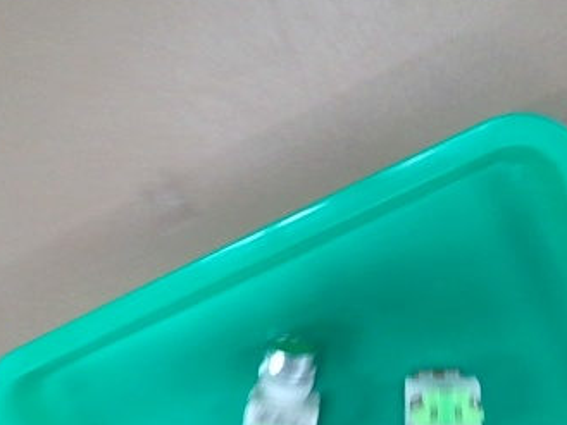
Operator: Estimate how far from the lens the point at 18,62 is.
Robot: About 0.339 m.
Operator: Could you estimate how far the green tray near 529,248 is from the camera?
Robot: About 0.338 m.
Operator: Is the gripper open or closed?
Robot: The gripper is not visible.
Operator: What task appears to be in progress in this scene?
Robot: The camera appears to be positioned over a container holding small objects, possibly in order to pick one up or put one down.
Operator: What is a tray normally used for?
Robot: A tray is normally used for holding or carrying items together.
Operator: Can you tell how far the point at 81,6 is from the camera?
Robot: Depth: 0.332 m.
